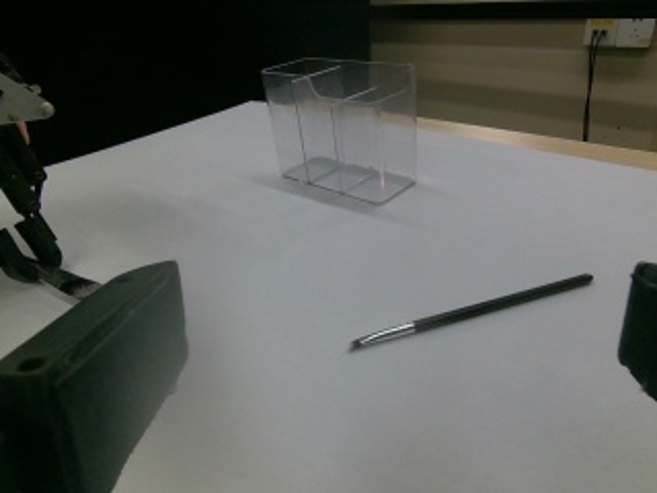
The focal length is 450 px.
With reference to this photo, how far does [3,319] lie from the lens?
0.30 m

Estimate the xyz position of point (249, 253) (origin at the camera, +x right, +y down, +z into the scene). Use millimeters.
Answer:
(-57, 5, 331)

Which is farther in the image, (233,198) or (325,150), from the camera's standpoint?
(233,198)

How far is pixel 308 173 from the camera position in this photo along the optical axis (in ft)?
1.35

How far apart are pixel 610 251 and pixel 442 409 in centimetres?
17.2

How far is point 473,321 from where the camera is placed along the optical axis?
242mm

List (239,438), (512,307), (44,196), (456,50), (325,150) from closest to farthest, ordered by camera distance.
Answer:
(239,438), (512,307), (325,150), (44,196), (456,50)

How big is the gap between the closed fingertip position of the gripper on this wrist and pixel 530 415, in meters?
0.12

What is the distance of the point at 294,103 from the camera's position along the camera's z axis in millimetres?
379

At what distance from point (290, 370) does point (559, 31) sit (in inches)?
57.47

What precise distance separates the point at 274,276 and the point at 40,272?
171 millimetres

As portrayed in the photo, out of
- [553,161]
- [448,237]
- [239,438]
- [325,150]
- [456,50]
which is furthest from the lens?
[456,50]

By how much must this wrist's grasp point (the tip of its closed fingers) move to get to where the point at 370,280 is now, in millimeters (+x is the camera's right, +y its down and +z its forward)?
(10, 15, 174)

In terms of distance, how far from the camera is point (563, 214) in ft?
1.06

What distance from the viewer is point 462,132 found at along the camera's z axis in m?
0.56

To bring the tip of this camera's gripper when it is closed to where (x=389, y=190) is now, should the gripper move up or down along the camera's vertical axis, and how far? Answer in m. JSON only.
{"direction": "up", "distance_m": 0.054}

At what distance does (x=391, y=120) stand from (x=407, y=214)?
0.244ft

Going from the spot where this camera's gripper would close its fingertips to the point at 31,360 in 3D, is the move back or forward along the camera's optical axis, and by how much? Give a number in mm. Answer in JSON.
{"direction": "back", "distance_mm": 53}

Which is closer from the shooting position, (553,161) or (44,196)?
(553,161)

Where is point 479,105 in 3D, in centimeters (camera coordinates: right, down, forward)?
(54.2, -50.4, 155.8)

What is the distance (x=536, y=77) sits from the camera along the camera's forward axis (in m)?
1.38

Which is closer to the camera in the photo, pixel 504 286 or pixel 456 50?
pixel 504 286

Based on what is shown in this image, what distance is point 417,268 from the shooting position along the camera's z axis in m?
0.29

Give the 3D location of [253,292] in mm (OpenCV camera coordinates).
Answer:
(-47, 30, 290)

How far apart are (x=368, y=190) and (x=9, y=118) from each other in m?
0.24

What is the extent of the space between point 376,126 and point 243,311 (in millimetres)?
166

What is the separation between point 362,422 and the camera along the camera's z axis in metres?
0.20
